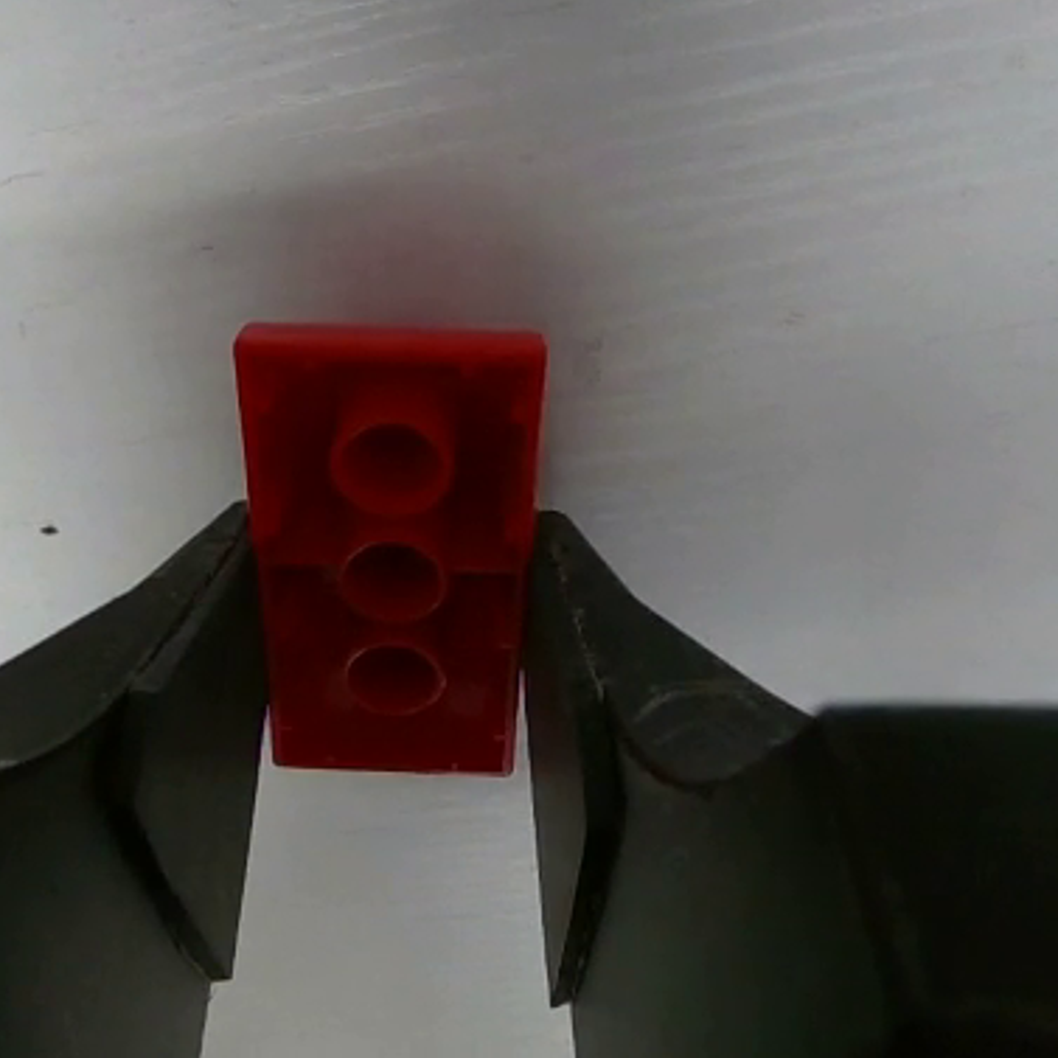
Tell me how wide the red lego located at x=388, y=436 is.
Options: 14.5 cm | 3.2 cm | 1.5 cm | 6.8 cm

3.2 cm

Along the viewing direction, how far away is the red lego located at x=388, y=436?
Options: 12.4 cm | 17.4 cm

12.4 cm

